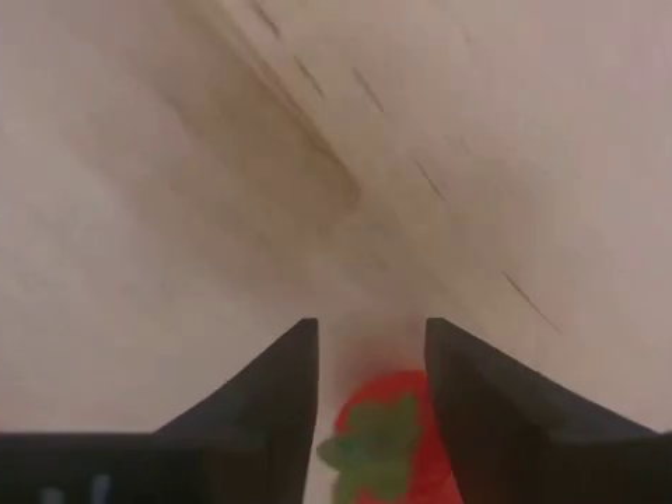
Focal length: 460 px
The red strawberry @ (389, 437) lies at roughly one hundred sixteen millimetres from the camera.
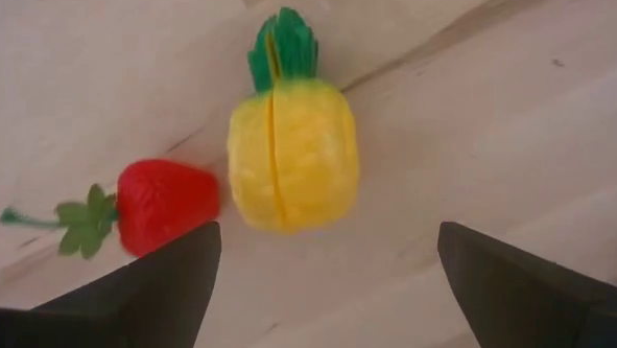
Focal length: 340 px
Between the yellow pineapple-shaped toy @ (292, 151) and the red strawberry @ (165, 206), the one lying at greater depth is the red strawberry.
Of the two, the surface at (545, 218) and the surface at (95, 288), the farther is the surface at (545, 218).
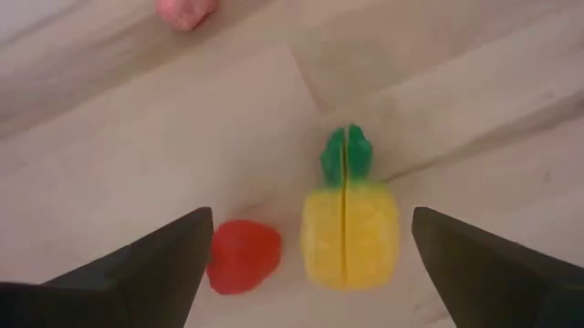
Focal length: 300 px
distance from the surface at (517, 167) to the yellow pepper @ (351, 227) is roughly one hundred eight millimetres
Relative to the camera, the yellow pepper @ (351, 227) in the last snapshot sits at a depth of one hundred thirty-one millimetres.
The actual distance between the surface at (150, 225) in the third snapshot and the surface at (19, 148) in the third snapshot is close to ninety-nine millimetres.
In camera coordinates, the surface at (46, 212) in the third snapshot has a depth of one hundred ninety-two millimetres.
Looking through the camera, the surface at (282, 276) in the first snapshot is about one hundred twenty-one millimetres away.
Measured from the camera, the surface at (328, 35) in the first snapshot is one hundred four millimetres away.
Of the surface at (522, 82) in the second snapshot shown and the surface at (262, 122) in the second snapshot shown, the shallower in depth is the surface at (262, 122) in the second snapshot shown.
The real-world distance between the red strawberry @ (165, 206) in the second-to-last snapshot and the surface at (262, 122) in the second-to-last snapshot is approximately fifty-two millimetres.
